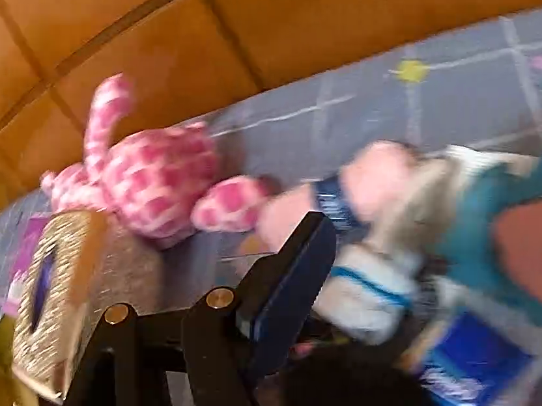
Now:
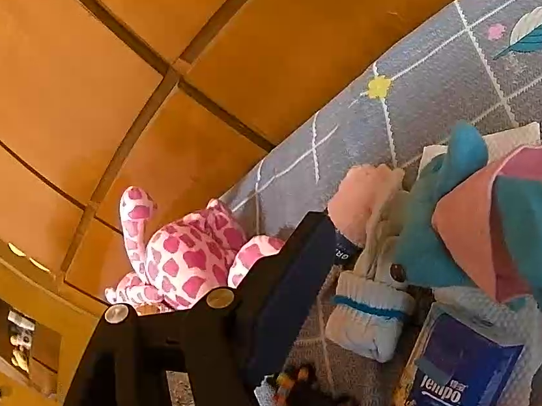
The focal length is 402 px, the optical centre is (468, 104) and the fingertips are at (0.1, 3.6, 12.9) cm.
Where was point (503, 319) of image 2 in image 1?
[521, 329]
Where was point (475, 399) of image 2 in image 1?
[482, 400]
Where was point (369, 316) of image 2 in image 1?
[376, 297]
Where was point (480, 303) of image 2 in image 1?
[508, 311]
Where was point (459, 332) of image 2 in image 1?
[483, 334]
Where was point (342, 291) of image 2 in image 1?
[349, 265]
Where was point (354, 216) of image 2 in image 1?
[370, 192]
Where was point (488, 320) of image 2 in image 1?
[508, 327]
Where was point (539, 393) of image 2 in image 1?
[537, 403]
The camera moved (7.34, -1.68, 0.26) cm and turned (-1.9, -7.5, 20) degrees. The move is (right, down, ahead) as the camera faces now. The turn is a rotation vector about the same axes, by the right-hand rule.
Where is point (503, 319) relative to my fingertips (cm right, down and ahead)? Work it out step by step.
Same point in image 1: (521, 329)
Lens distortion: too large to triangulate
Estimated depth ≈ 19.1 cm
Right of the camera ≈ 1.9 cm
Down from the camera ≈ 11.4 cm
From the fingertips = (right, down, depth) − fingertips = (1.9, 11.4, 19.1) − (0.1, 3.6, 12.9) = (1.8, 7.8, 6.2) cm
Would the fingertips close on that exact spot? no
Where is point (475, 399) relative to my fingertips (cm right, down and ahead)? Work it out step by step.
Same point in image 1: (482, 400)
Lens distortion: too large to triangulate
Estimated depth ≈ 15.5 cm
Right of the camera ≈ 0.4 cm
Down from the camera ≈ 14.3 cm
From the fingertips = (right, down, depth) − fingertips = (0.4, 14.3, 15.5) − (0.1, 3.6, 12.9) = (0.3, 10.7, 2.6) cm
Would the fingertips close on that exact spot? no
